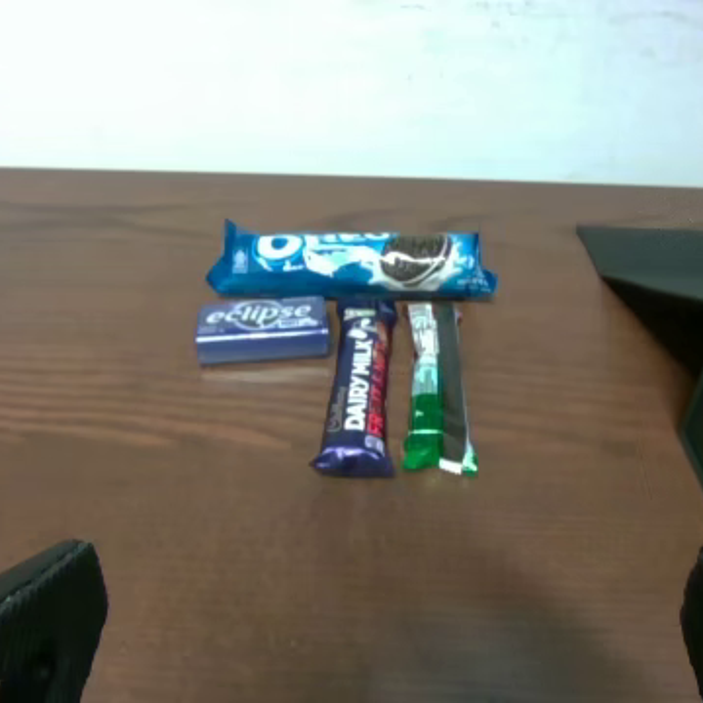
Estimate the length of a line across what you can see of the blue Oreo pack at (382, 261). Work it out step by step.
Actual size ≈ 17.0 cm
Edge pixels: (220, 258), (479, 263)
Size in pixels = √((479 - 220)² + (263 - 258)²) = 259 px
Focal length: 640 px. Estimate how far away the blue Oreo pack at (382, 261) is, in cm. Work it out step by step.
Depth = focal length · actual size / size in pixels = 640 · 17.0 / 259 = 42.0 cm
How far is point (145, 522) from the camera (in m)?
0.292
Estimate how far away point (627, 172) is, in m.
0.631
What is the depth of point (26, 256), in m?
0.478
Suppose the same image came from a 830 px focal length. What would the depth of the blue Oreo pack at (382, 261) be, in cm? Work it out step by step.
Depth = focal length · actual size / size in pixels = 830 · 17.0 / 259 = 54.5 cm
